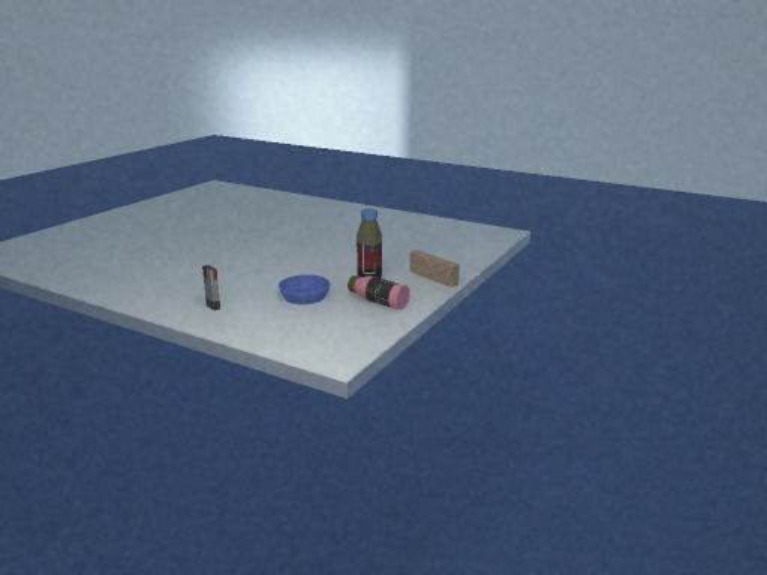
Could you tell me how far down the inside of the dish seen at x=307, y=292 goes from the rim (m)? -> 0.021 m
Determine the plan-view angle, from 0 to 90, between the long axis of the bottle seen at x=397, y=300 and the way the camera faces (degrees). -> 55 degrees
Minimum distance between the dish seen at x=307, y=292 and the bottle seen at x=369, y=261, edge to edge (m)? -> 0.061 m
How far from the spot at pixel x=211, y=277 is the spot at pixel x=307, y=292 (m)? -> 0.181 m
